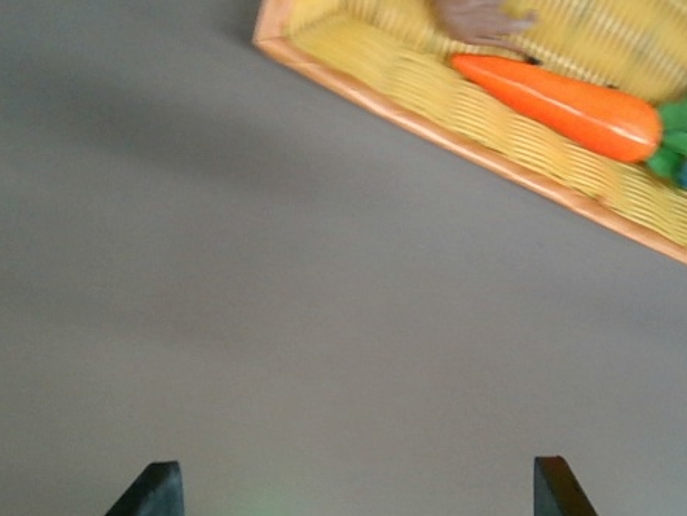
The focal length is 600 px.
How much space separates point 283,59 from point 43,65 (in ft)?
0.56

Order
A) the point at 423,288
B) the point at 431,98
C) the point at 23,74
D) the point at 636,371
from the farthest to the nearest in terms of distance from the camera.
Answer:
the point at 636,371 → the point at 423,288 → the point at 23,74 → the point at 431,98

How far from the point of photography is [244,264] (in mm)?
455

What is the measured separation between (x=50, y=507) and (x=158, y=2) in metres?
0.46

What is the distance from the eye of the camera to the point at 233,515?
1.875ft

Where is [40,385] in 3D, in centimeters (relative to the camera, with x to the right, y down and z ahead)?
(-24.3, 10.3, 50.7)

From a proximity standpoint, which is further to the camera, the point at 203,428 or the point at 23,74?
the point at 203,428

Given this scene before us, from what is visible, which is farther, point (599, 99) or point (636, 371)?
point (636, 371)

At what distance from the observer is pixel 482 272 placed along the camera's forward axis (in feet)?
1.49

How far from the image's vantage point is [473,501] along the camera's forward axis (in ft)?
1.84

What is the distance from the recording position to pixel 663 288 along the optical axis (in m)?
0.46

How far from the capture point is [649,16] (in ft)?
1.21

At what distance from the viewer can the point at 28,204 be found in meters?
0.44

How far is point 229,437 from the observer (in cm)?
53.0

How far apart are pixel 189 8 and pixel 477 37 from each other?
180 millimetres

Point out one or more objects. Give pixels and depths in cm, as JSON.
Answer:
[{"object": "yellow basket", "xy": [522, 139], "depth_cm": 37.6}]

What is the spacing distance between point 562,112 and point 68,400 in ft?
1.46

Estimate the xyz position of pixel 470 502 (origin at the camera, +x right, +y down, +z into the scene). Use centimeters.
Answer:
(12.1, 23.4, 56.3)
